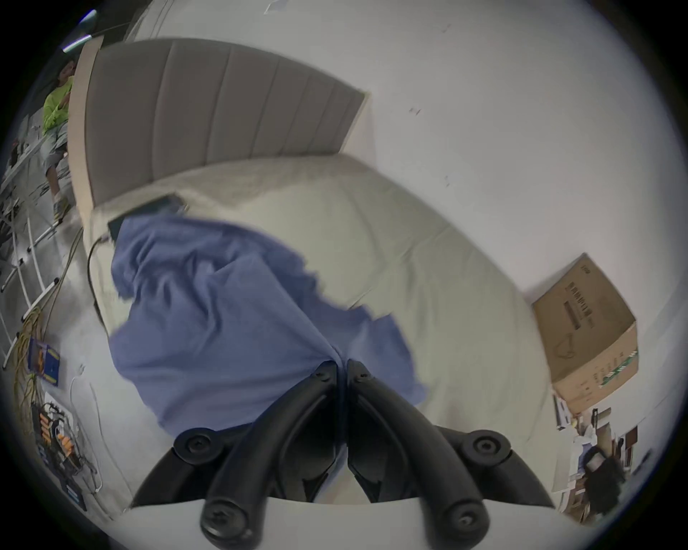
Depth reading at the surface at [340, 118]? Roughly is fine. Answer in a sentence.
The surface at [340, 118] appears at a camera distance of 76 centimetres.
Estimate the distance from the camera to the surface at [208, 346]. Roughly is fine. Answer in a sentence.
Along the camera's viewing axis, the surface at [208, 346] is 18 centimetres out.
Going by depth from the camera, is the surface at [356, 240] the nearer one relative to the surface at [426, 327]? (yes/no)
No
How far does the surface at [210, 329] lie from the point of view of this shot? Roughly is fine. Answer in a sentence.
The picture puts the surface at [210, 329] at a depth of 19 centimetres.
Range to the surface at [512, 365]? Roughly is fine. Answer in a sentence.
The estimated depth of the surface at [512, 365] from the camera is 42 centimetres.
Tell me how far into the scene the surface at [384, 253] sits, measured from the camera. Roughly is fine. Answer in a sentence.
The surface at [384, 253] is at a depth of 47 centimetres.
